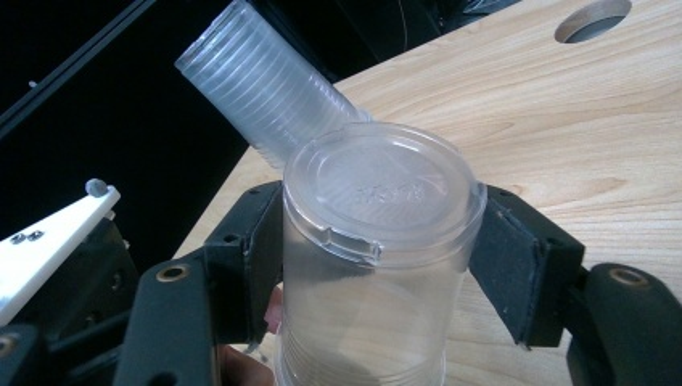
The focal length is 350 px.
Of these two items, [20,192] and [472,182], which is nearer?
[472,182]

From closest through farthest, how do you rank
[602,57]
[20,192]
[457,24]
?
[602,57], [20,192], [457,24]

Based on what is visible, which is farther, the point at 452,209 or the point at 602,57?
the point at 602,57

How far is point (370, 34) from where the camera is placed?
1.318 meters

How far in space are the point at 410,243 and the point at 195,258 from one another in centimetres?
4.7

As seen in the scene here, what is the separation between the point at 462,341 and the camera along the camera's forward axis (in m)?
0.186

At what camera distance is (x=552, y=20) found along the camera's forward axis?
309 millimetres

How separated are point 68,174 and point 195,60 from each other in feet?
2.768

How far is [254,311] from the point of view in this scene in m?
0.078

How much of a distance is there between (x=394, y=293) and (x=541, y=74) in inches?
10.46

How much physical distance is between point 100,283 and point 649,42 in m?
0.335

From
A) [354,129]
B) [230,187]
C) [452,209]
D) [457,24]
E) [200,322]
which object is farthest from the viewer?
[457,24]

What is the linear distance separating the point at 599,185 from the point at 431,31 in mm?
1507

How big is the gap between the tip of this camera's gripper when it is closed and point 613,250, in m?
0.136

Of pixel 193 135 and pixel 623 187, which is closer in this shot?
pixel 623 187

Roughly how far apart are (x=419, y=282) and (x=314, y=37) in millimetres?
1542

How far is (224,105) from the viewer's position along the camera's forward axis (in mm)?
183

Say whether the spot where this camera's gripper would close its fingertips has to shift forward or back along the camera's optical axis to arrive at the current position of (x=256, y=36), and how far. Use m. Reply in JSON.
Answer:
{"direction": "forward", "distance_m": 0.059}

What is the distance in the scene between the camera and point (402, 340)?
94 mm

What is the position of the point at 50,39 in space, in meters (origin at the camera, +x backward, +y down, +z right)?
(-0.882, -0.388, -0.736)

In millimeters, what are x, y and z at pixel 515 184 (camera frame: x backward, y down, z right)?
(-227, -5, 114)

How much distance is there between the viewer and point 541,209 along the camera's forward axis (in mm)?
204

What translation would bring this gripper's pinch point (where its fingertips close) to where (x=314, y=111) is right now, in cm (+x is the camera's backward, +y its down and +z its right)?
(-7.2, -4.9, -2.3)

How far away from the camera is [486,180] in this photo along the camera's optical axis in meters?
0.245

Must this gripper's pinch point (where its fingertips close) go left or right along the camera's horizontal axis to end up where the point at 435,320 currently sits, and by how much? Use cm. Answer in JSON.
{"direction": "right", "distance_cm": 1.7}

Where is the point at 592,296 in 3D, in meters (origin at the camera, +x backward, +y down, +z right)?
(-0.064, 0.019, 0.047)

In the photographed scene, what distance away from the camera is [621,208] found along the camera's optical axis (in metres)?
0.176
